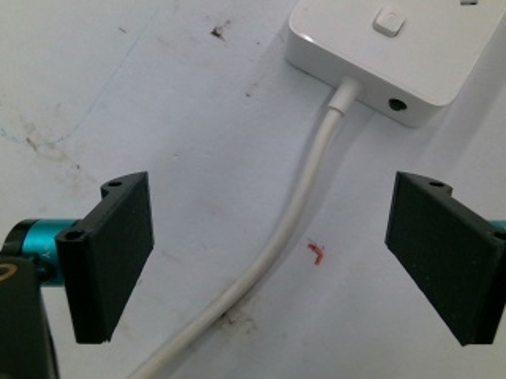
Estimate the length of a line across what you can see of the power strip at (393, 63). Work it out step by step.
True span ≈ 8.5 cm
Edges: (293, 63), (475, 63)
Span in pixels = 475 - 293 = 182 px
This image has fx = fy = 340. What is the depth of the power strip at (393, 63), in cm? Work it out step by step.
Distance from the camera = focal length · true span / span in pixels = 340 · 8.5 / 182 = 15.9 cm
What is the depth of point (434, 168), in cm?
17.8
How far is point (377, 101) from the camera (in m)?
0.175
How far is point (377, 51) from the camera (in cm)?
15.9
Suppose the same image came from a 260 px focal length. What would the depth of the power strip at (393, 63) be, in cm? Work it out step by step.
Distance from the camera = focal length · true span / span in pixels = 260 · 8.5 / 182 = 12.1 cm
